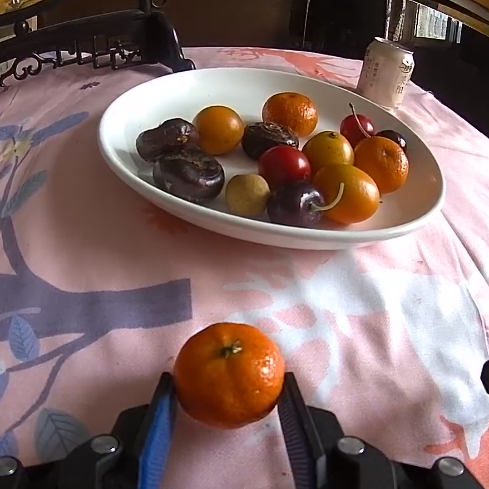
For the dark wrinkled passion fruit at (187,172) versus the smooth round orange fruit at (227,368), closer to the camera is the smooth round orange fruit.
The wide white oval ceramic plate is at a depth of 11 in.
